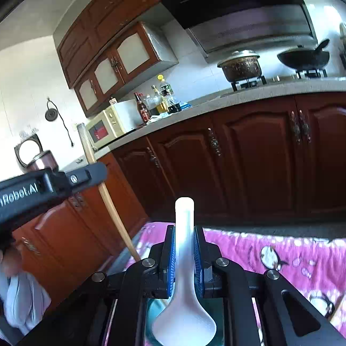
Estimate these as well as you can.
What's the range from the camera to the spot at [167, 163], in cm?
The spot at [167, 163] sits 96.7 cm from the camera.
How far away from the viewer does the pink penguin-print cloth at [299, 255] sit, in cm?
The camera is separated from the pink penguin-print cloth at [299, 255] by 17.3 cm.
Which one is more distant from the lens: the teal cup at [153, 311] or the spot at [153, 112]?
From the camera's viewpoint, the farther of the teal cup at [153, 311] and the spot at [153, 112] is the spot at [153, 112].
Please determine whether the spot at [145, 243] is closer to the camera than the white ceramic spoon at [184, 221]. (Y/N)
N
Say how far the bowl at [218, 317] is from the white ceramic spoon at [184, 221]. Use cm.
The real-world distance between the bowl at [218, 317] and the white ceramic spoon at [184, 221] is approximately 15.3 cm.
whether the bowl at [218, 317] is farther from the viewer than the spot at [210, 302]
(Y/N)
N
